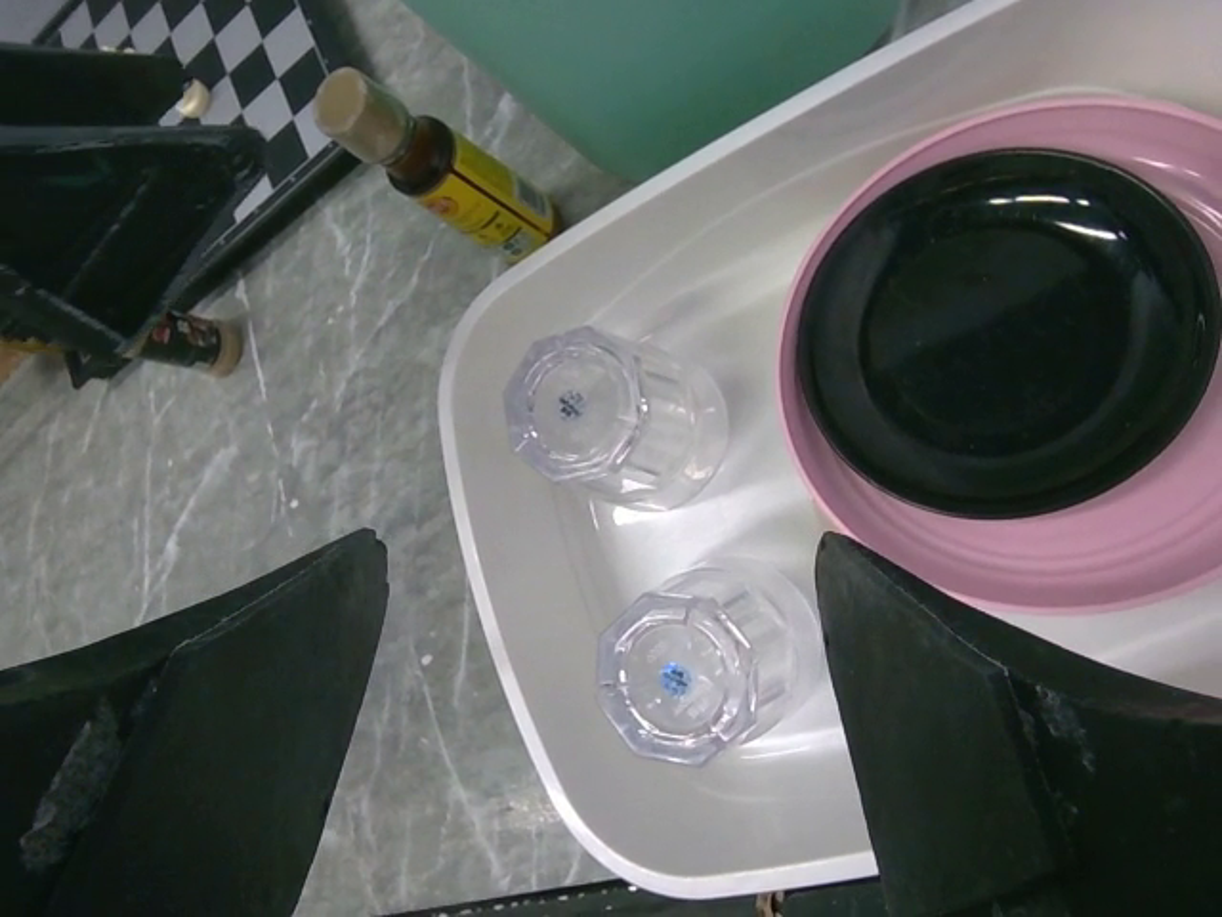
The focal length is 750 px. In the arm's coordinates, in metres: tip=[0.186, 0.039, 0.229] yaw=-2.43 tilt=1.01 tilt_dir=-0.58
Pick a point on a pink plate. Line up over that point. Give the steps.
Pink plate: pixel (1142, 543)
Going straight down, the gripper lands at: (810, 525)
Offset right in the picture ≈ 0.129 m
Offset up in the picture ≈ -0.004 m
Picture right, in the arm's axes = (cos(yaw), sin(yaw)) = (cos(-2.43), sin(-2.43)) = (-0.757, -0.653)
Picture up, in the arm's axes = (-sin(yaw), cos(yaw)) = (0.653, -0.757)
Move = offset right · picture right + offset up · picture up = 0.129 · (-0.757, -0.653) + (-0.004) · (0.653, -0.757) = (-0.100, -0.081) m
Goal = tip + move = (0.186, 0.039) + (-0.100, -0.081) = (0.086, -0.042) m
Distance to move = √((-0.100)² + (-0.081)²) = 0.129 m
Lined up before the move (within 0.02 m)? 0.129 ≥ 0.02, so no
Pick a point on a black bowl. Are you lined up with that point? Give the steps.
Black bowl: pixel (1007, 325)
Going straight down, the gripper lands at: (810, 525)
Offset right in the picture ≈ 0.085 m
Offset up in the picture ≈ 0.083 m
Picture right, in the arm's axes = (cos(yaw), sin(yaw)) = (cos(-2.43), sin(-2.43)) = (-0.757, -0.653)
Picture up, in the arm's axes = (-sin(yaw), cos(yaw)) = (0.653, -0.757)
Move = offset right · picture right + offset up · picture up = 0.085 · (-0.757, -0.653) + 0.083 · (0.653, -0.757) = (-0.010, -0.118) m
Goal = tip + move = (0.186, 0.039) + (-0.010, -0.118) = (0.176, -0.079) m
Distance to move = √((-0.010)² + (-0.118)²) = 0.118 m
Lined up (within 0.02 m)? 0.118 ≥ 0.02, so no
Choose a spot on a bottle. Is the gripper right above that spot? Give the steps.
Bottle: pixel (430, 163)
Going straight down, the gripper lands at: (810, 525)
Offset right in the picture ≈ -0.144 m
Offset up in the picture ≈ 0.158 m
Picture right, in the arm's axes = (cos(yaw), sin(yaw)) = (cos(-2.43), sin(-2.43)) = (-0.757, -0.653)
Picture up, in the arm's axes = (-sin(yaw), cos(yaw)) = (0.653, -0.757)
Move = offset right · picture right + offset up · picture up = -0.144 · (-0.757, -0.653) + 0.158 · (0.653, -0.757) = (0.212, -0.026) m
Goal = tip + move = (0.186, 0.039) + (0.212, -0.026) = (0.398, 0.013) m
Distance to move = √(0.212² + (-0.026)²) = 0.214 m
Lined up (within 0.02 m)? 0.214 ≥ 0.02, so no
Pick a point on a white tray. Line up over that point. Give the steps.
White tray: pixel (684, 266)
Going straight down, the gripper lands at: (810, 525)
Offset right in the picture ≈ -0.055 m
Offset up in the picture ≈ 0.126 m
Picture right, in the arm's axes = (cos(yaw), sin(yaw)) = (cos(-2.43), sin(-2.43)) = (-0.757, -0.653)
Picture up, in the arm's axes = (-sin(yaw), cos(yaw)) = (0.653, -0.757)
Move = offset right · picture right + offset up · picture up = -0.055 · (-0.757, -0.653) + 0.126 · (0.653, -0.757) = (0.124, -0.059) m
Goal = tip + move = (0.186, 0.039) + (0.124, -0.059) = (0.310, -0.020) m
Distance to move = √(0.124² + (-0.059)²) = 0.137 m
Lined up before the move (within 0.02 m)? 0.137 ≥ 0.02, so no
